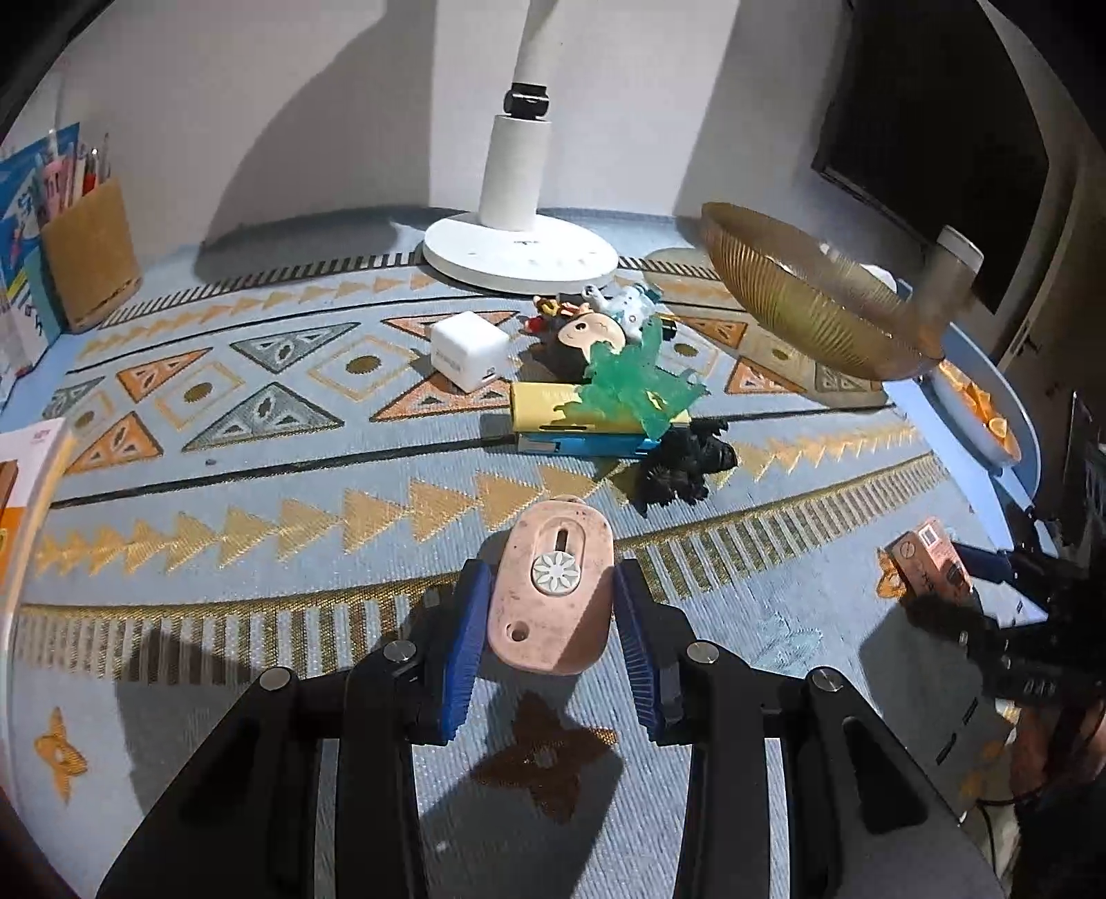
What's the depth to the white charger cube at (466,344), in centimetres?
18.3
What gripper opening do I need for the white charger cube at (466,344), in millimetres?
41
